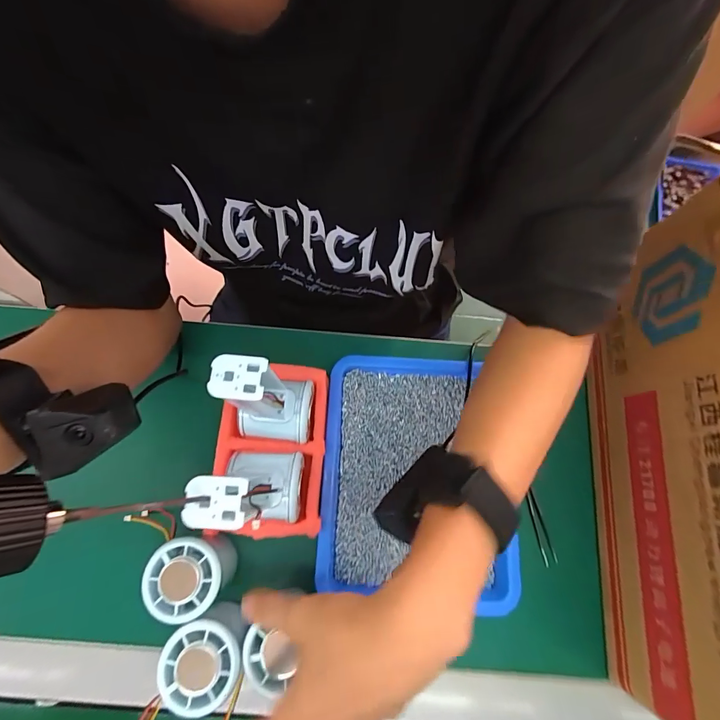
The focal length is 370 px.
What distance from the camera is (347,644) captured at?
188 millimetres

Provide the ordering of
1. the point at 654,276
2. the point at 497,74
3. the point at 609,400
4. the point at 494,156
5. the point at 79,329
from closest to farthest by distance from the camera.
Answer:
the point at 497,74 → the point at 494,156 → the point at 79,329 → the point at 654,276 → the point at 609,400

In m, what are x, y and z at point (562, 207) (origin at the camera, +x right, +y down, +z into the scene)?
(0.110, -0.083, 0.203)

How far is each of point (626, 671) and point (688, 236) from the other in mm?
349

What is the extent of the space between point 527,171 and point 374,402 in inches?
9.24

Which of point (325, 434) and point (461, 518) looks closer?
point (461, 518)

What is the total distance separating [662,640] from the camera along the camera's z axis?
0.270 metres

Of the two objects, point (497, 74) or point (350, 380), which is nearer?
point (497, 74)

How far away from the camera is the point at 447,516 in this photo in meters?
0.209

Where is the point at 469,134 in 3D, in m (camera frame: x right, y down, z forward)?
(0.059, -0.122, 0.201)

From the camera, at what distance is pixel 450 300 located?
0.502 meters

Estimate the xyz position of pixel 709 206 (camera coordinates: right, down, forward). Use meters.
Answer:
(0.253, -0.111, 0.270)

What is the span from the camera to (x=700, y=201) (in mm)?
277

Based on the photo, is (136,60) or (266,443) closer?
(136,60)

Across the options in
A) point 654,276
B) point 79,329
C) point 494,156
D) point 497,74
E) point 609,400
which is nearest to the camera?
point 497,74

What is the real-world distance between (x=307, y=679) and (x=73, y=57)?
0.331 m

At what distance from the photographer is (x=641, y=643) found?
0.291 m

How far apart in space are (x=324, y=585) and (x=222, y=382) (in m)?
0.205

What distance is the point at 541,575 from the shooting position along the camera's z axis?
1.224 ft

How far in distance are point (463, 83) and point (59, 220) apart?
0.250 m

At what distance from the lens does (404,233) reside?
30.1 centimetres

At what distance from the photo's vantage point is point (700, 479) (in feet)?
0.827

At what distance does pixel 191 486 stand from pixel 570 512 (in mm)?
359
